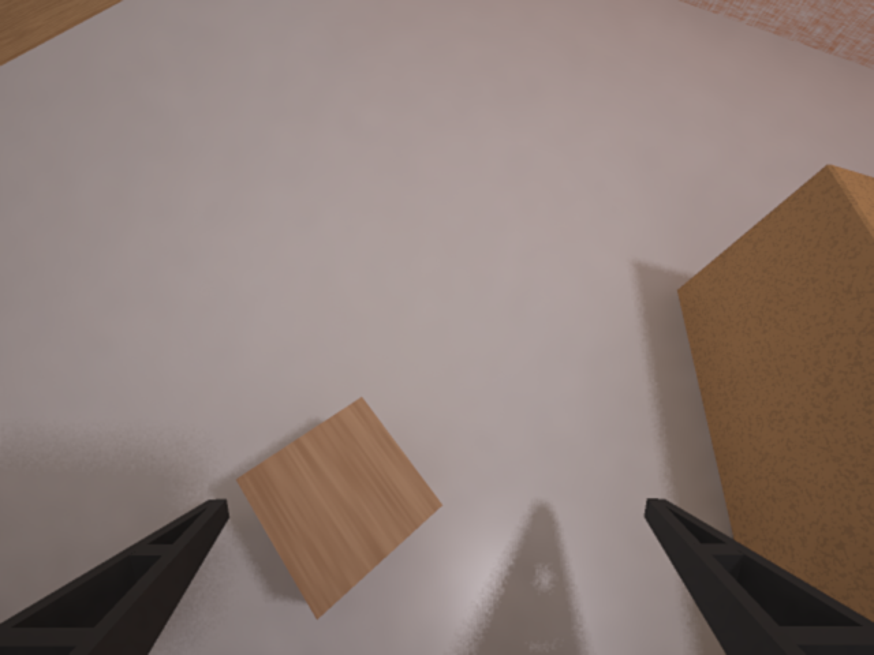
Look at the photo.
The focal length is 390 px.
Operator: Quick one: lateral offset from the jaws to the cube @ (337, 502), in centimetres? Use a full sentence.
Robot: Lining my fingers up with the cube @ (337, 502) takes a sideways move of 2.1 centimetres to the left.
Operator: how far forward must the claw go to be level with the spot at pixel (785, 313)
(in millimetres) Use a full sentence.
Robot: Only counting the approach direction, the spot at pixel (785, 313) is forward of the fingertip plane by 47 millimetres.
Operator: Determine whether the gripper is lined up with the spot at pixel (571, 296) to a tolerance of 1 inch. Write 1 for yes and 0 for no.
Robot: 0
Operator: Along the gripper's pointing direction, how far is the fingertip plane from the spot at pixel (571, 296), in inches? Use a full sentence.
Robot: The approach depth from the fingertips to the spot at pixel (571, 296) is about 3.5 inches.
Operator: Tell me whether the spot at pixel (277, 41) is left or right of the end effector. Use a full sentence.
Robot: To center on the spot at pixel (277, 41), the arm must translate left.
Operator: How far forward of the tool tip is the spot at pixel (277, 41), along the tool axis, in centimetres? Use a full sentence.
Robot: In the pointing direction, the distance still to close between the jaws and the spot at pixel (277, 41) is 18.9 centimetres.
